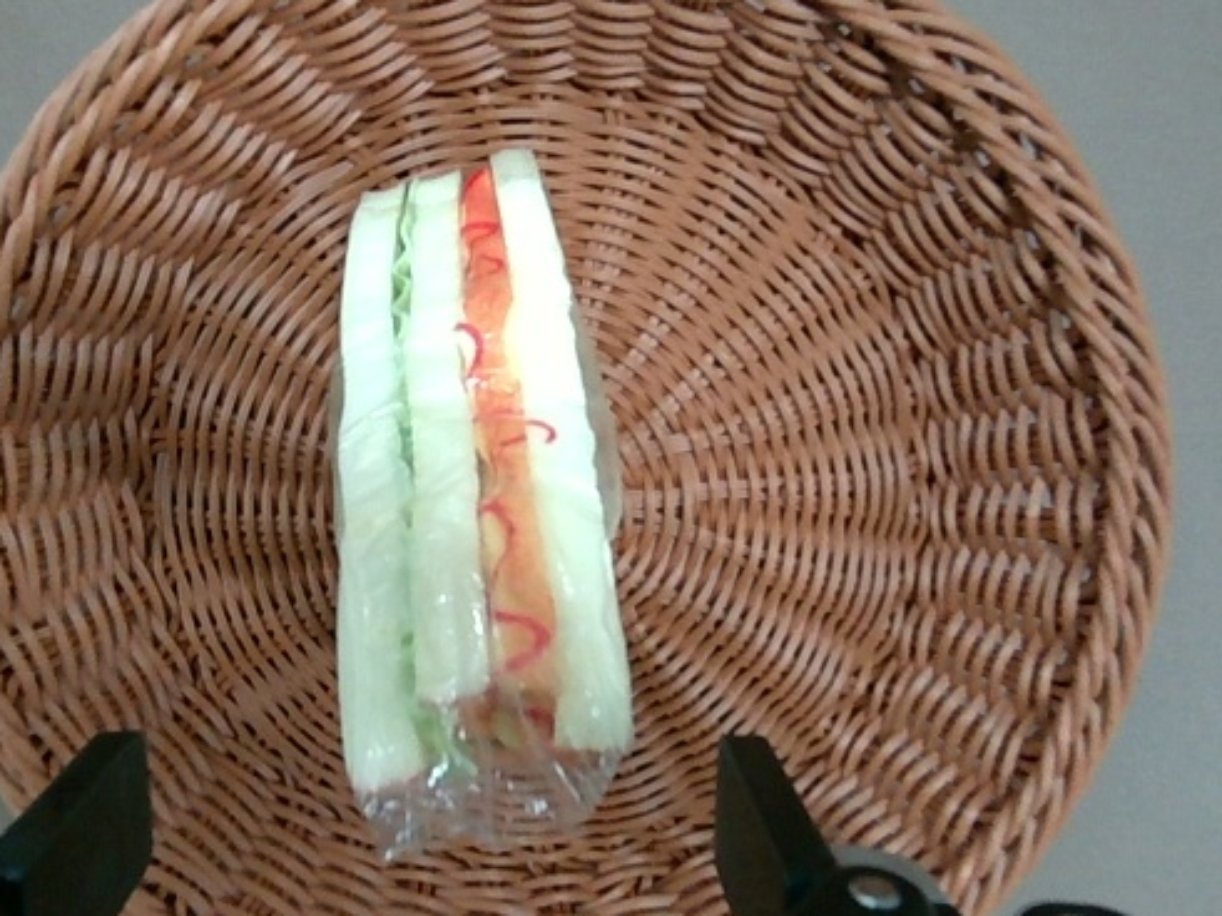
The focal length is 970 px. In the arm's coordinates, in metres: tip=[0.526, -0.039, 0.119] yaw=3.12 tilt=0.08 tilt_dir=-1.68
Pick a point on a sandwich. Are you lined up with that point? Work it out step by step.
Sandwich: pixel (481, 504)
Where the gripper would land: (440, 750)
Error right in the picture ≈ 0.007 m
Error up in the picture ≈ 0.040 m
Picture right, in the arm's axes = (cos(yaw), sin(yaw)) = (cos(3.12), sin(3.12)) = (-1.000, 0.022)
Picture up, in the arm's axes = (-sin(yaw), cos(yaw)) = (-0.022, -1.000)
Move = error right · picture right + error up · picture up = 0.007 · (-1.000, 0.022) + 0.040 · (-0.022, -1.000) = (-0.008, -0.040) m
Goal = tip + move = (0.526, -0.039) + (-0.008, -0.040) = (0.518, -0.079) m
Distance to move = √((-0.008)² + (-0.040)²) = 0.041 m
Lined up (within 0.02 m)? 0.041 ≥ 0.02, so no
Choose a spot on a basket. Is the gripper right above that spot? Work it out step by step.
Basket: pixel (879, 379)
Where the gripper would land: (440, 750)
Error right in the picture ≈ 0.115 m
Error up in the picture ≈ 0.058 m
Picture right, in the arm's axes = (cos(yaw), sin(yaw)) = (cos(3.12), sin(3.12)) = (-1.000, 0.022)
Picture up, in the arm's axes = (-sin(yaw), cos(yaw)) = (-0.022, -1.000)
Move = error right · picture right + error up · picture up = 0.115 · (-1.000, 0.022) + 0.058 · (-0.022, -1.000) = (-0.116, -0.055) m
Goal = tip + move = (0.526, -0.039) + (-0.116, -0.055) = (0.410, -0.094) m
Distance to move = √((-0.116)² + (-0.055)²) = 0.128 m
Lined up (within 0.02 m)? 0.128 ≥ 0.02, so no
